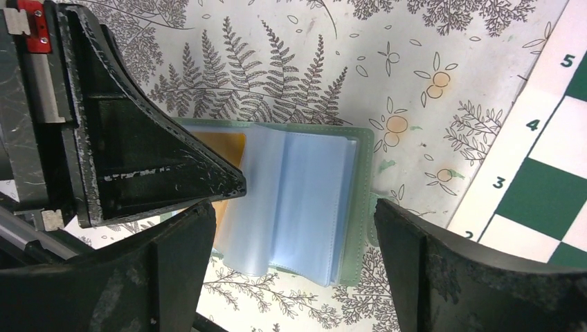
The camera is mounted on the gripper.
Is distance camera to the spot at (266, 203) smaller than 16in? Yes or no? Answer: Yes
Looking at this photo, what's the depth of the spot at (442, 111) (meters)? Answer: 0.182m
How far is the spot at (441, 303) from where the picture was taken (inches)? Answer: 3.2in
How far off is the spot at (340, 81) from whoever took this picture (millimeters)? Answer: 197mm
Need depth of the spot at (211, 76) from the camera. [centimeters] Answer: 22.2cm
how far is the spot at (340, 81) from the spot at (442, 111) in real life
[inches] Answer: 2.6in
